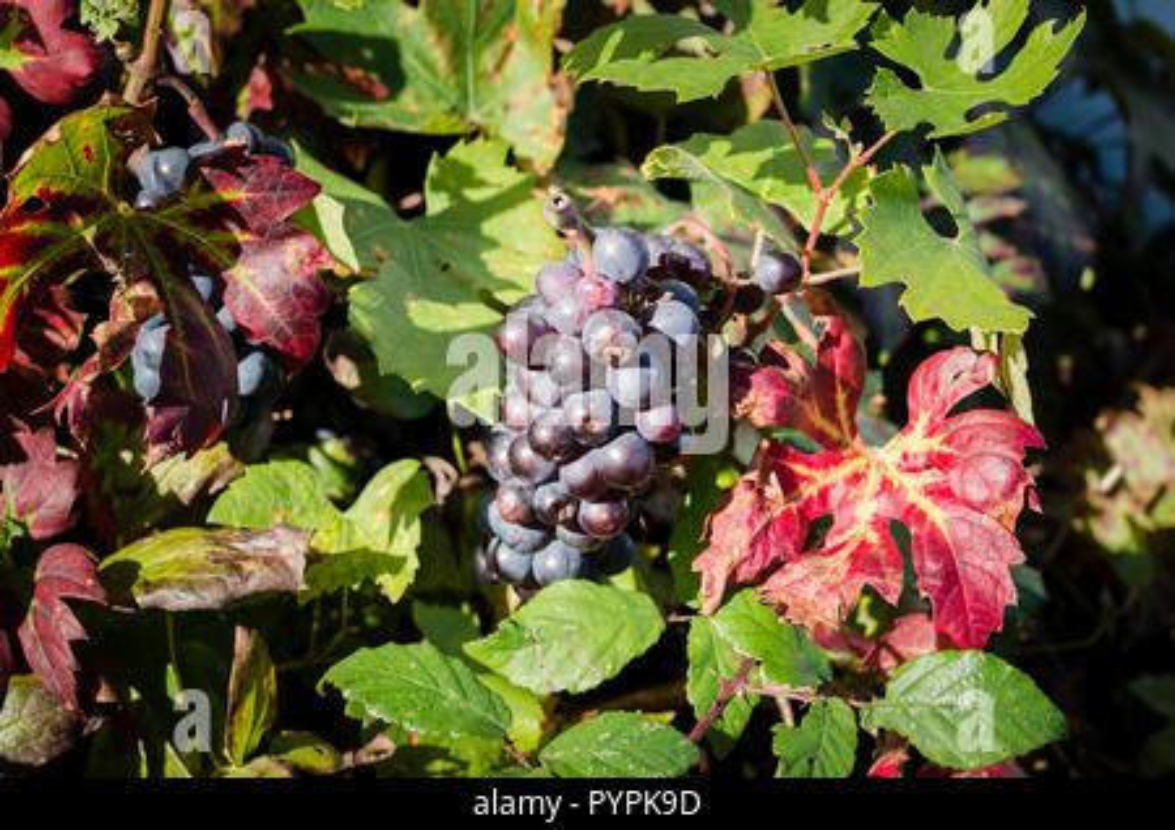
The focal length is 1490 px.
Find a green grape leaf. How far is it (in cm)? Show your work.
Location: (455, 275)
Edge pixels: (413, 387), (505, 144)
Size in the image = √((505 − 413)² + (387 − 144)²) = 260 px
Actual size ≈ 10.6 cm
Depth = focal length × actual size / size in the image = 1490 × 10.6 / 260 = 60.7 cm
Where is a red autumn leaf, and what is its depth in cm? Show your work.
Location: (876, 494)
Edge pixels: (708, 538), (1043, 445)
Size in the image = √((1043 − 708)² + (538 − 445)²) = 348 px
Actual size ≈ 12.2 cm
Depth = focal length × actual size / size in the image = 1490 × 12.2 / 348 = 52.2 cm
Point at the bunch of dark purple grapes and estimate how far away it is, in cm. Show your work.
Location: (591, 403)
Edge pixels: (526, 588), (651, 236)
Size in the image = √((651 − 526)² + (588 − 236)²) = 374 px
Actual size ≈ 12.7 cm
Depth = focal length × actual size / size in the image = 1490 × 12.7 / 374 = 50.6 cm
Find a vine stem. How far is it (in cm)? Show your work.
Location: (831, 194)
Edge pixels: (805, 277), (889, 131)
Size in the image = √((889 − 805)² + (277 − 131)²) = 168 px
Actual size ≈ 5.9 cm
Depth = focal length × actual size / size in the image = 1490 × 5.9 / 168 = 52.3 cm
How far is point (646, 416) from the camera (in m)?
0.50
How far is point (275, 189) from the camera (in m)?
0.53
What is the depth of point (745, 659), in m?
0.52
